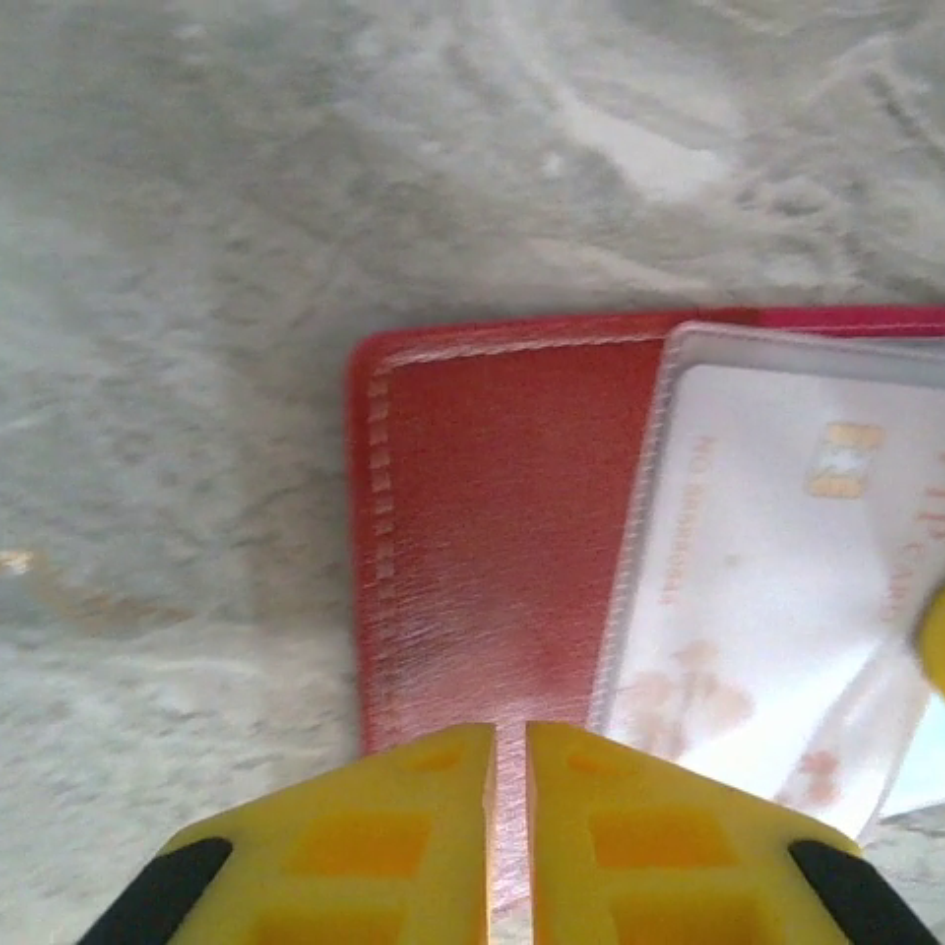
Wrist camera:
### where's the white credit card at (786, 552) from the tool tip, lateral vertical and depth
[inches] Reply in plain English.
You'd move 1.6 inches right, 0.4 inches up and 1.3 inches forward.

